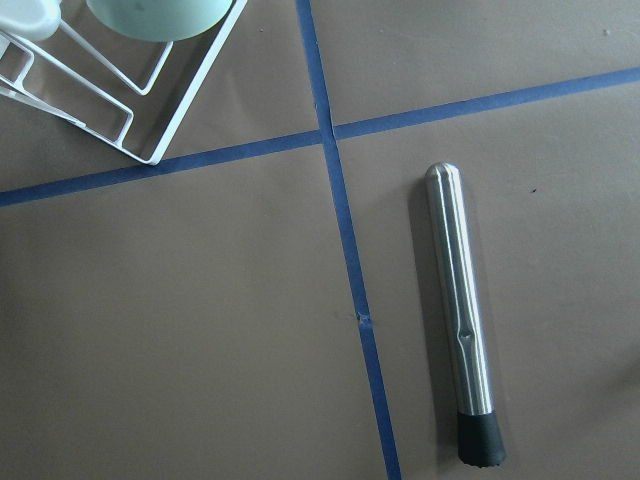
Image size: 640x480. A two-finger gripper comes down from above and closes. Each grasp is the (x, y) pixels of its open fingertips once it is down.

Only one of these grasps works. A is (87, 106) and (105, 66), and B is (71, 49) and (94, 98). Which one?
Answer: A

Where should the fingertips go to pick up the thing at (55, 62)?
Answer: [[69, 94], [93, 64]]

